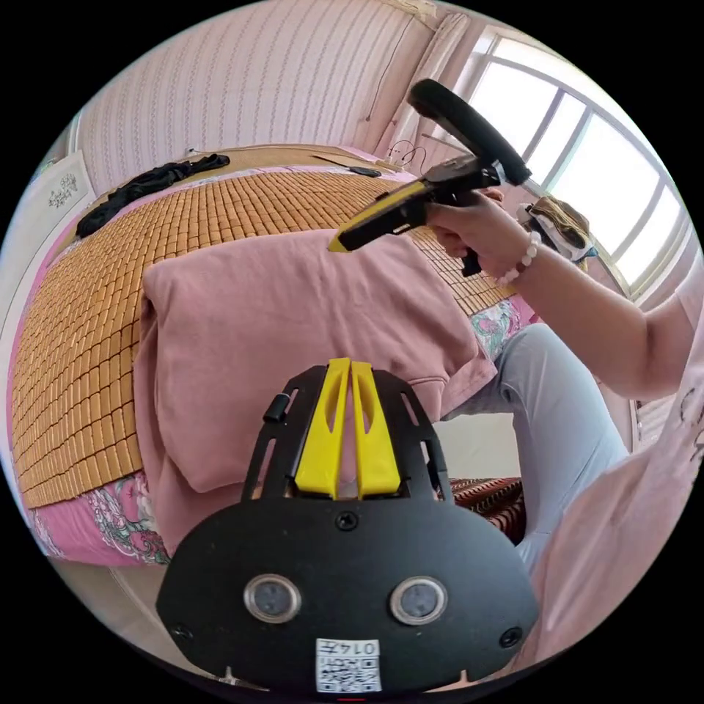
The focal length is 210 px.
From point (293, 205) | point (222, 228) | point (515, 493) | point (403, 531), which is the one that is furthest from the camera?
point (293, 205)

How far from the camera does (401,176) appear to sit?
100.5cm

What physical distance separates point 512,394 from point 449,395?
202 millimetres

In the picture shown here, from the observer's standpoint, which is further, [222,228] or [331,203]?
[331,203]

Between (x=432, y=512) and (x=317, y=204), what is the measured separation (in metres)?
0.679

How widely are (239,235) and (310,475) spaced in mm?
480

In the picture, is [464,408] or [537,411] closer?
[537,411]

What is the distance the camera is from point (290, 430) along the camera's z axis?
0.252 ft

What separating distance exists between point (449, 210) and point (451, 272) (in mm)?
367

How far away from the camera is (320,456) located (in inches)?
2.72

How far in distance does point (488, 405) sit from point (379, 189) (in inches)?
35.84

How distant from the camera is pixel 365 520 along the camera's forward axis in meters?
0.046

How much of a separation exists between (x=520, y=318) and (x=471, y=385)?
378mm

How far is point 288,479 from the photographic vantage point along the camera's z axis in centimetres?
6.0

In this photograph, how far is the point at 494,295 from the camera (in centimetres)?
47.3

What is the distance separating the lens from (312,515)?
4.6cm

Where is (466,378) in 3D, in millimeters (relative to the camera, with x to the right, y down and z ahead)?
(193, 35, 324)

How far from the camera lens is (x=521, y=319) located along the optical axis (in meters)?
0.497

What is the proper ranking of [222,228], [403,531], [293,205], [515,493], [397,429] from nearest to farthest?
[403,531]
[397,429]
[515,493]
[222,228]
[293,205]

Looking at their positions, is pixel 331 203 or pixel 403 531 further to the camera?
pixel 331 203

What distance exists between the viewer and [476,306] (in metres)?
0.416

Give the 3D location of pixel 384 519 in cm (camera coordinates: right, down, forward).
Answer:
(0.8, 4.4, 4.6)

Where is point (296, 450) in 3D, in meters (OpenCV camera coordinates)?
(-0.021, 0.034, 0.070)
